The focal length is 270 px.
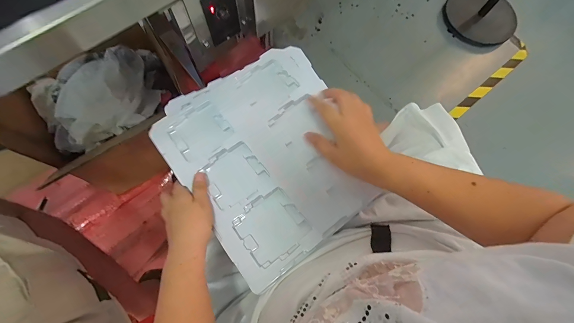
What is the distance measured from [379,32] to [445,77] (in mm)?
362

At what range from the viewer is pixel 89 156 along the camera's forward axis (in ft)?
2.309

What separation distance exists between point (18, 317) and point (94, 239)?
0.621 meters

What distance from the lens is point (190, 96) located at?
0.480 m

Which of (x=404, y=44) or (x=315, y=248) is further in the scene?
(x=404, y=44)

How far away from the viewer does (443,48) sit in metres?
1.251

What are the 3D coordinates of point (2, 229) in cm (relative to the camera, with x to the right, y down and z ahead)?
(-47.4, 11.4, 44.7)

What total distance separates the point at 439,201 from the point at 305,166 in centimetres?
18.4

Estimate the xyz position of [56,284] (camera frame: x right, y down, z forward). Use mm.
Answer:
(-358, 190, 416)

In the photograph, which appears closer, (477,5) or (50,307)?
(50,307)

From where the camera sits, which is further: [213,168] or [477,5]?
[477,5]

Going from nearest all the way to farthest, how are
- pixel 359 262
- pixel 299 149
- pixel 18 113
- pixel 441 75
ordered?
1. pixel 359 262
2. pixel 299 149
3. pixel 18 113
4. pixel 441 75

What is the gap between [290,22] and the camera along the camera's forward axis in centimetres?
122.1

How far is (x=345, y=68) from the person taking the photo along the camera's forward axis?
3.920ft

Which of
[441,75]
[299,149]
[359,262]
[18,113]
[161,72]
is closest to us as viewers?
[359,262]

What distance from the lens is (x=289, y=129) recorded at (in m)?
0.439

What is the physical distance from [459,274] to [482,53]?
1427mm

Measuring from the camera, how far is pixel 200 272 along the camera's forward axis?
0.316m

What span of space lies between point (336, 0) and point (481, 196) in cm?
126.8

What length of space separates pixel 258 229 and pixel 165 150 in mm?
199

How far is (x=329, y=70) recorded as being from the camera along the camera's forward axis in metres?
1.217

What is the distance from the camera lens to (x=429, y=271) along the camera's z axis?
0.213m

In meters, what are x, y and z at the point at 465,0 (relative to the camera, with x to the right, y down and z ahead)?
(0.857, -0.774, 1.287)
